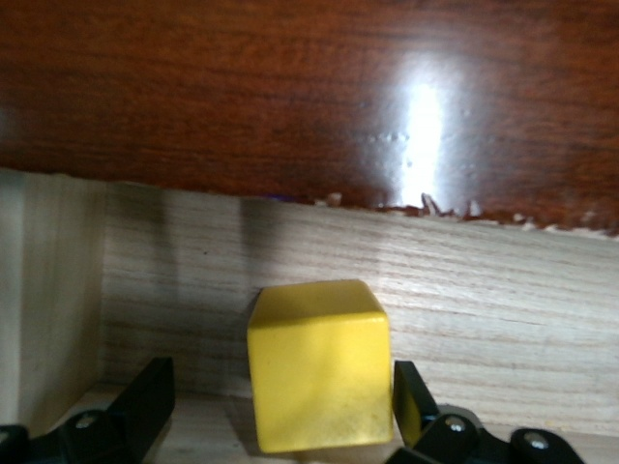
How far off is point (241, 189) from whoever took this picture? Give it in centimetres. Just the number.
8.4

Can you measure point (385, 172) to point (56, 101)? Give it in centimetres. Just the number.
7.4

Between point (172, 330) and point (455, 130), how far is it? Give it in centimetres. Just the number.
15.2

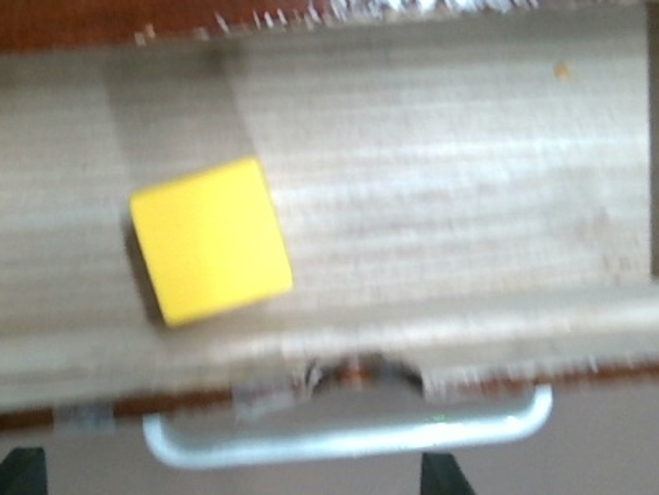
How far off is point (603, 457) from whoever took this picture? Give it in centimetres. Just the number.
43.3

Can you measure point (582, 471) to point (270, 13)? Give it in centimetres. Just the number.
37.8

Between point (603, 457) and point (477, 286), how far is it? Give it in centimetres. Just the number.
21.9

